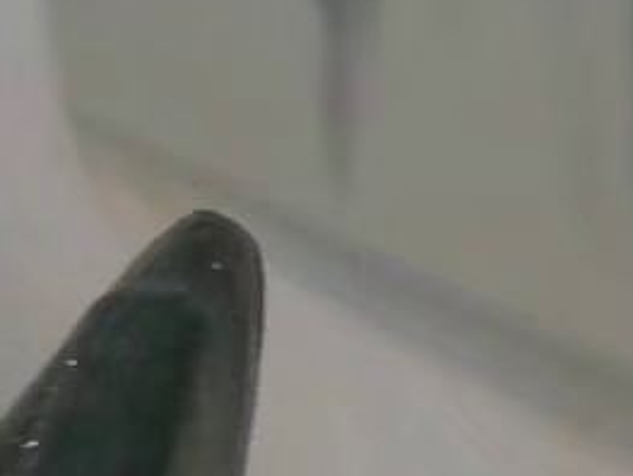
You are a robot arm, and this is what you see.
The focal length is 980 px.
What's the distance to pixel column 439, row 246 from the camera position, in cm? Roughly 17.4 cm
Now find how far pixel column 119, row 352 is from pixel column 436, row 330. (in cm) Roughly 11.7 cm
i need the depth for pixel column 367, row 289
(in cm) Roughly 19.7 cm
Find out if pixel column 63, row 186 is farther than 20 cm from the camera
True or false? True
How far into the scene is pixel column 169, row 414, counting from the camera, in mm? Roughly 67 mm
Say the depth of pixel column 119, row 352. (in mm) Roughly 72 mm
